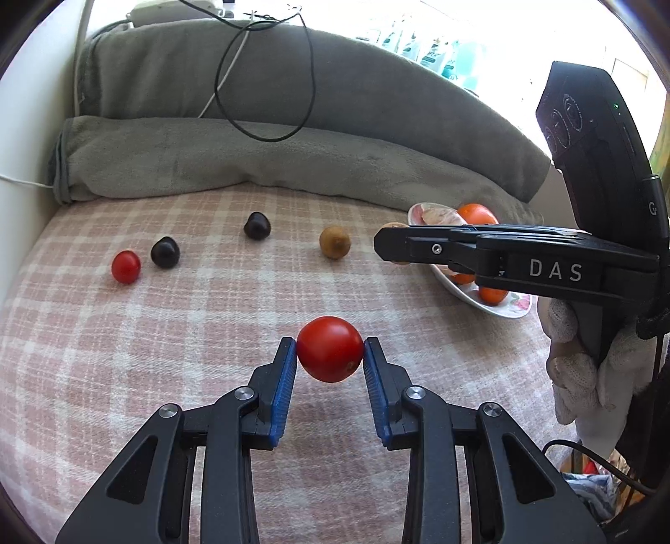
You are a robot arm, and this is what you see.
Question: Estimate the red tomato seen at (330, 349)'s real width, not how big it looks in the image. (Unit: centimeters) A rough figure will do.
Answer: 3

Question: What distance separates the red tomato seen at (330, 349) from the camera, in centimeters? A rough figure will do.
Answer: 11

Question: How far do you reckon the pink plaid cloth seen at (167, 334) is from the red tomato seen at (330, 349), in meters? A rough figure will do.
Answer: 0.11

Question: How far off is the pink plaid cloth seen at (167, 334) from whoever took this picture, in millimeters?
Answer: 139

